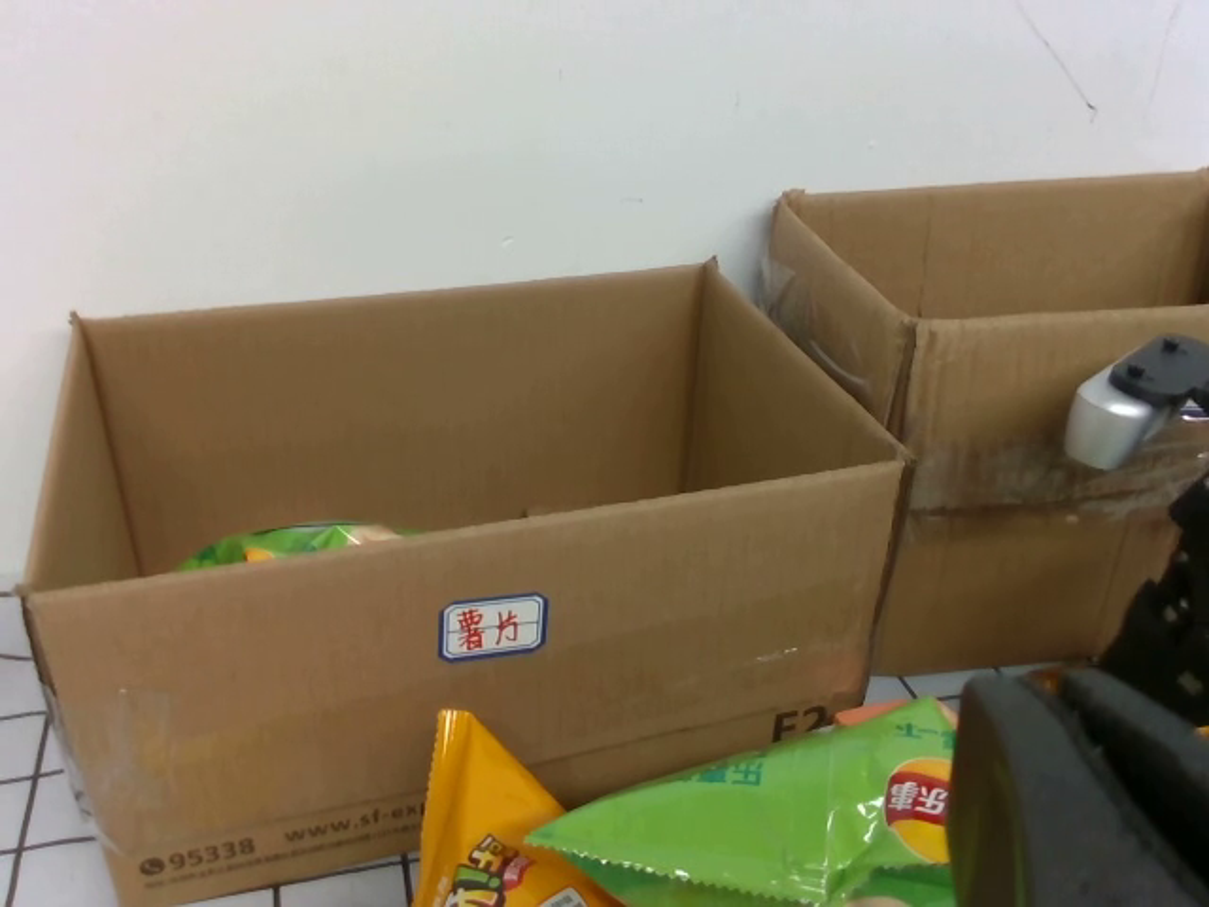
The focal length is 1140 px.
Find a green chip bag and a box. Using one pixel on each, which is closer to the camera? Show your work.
Green chip bag: pixel (820, 817), depth ≈ 31.6 cm
Box: pixel (968, 376), depth ≈ 46.2 cm
Comparison: 31.6 < 46.2
Answer: green chip bag
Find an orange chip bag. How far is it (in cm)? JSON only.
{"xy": [484, 804], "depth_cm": 35.6}
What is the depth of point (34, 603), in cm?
34.4
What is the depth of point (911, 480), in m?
0.45
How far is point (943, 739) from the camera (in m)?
0.33
